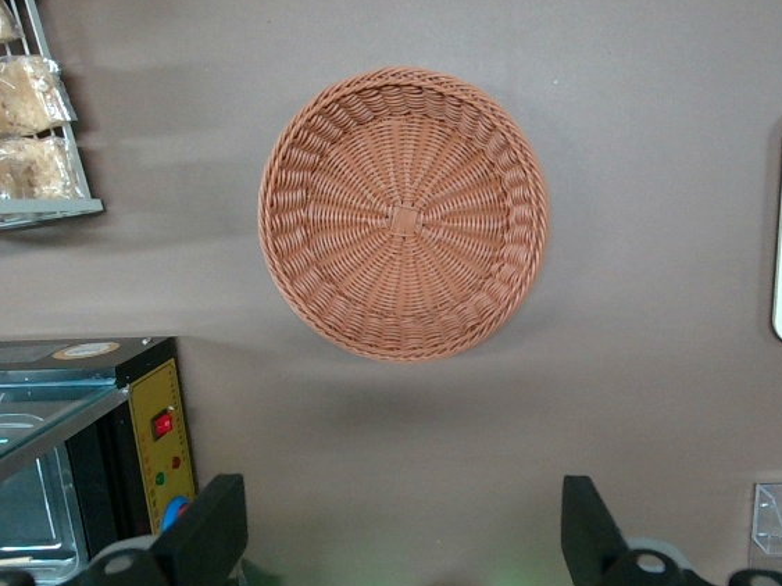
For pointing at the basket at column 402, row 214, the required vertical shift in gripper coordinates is up.
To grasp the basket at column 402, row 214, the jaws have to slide left.
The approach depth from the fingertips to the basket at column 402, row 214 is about 44 centimetres.
